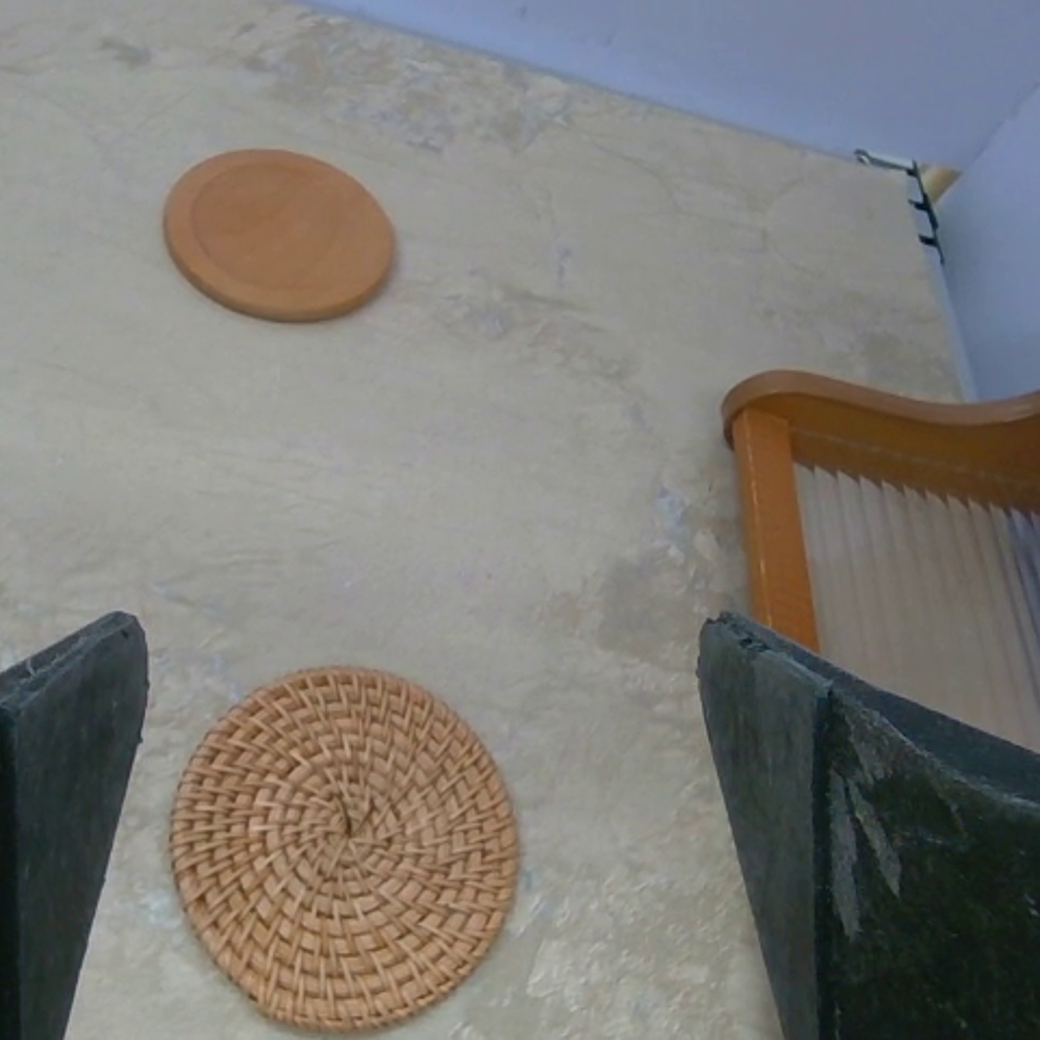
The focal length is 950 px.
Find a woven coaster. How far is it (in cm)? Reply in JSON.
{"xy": [341, 811], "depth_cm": 26.7}
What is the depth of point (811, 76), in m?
0.509
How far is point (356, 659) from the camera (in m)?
0.297
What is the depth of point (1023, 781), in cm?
8.0
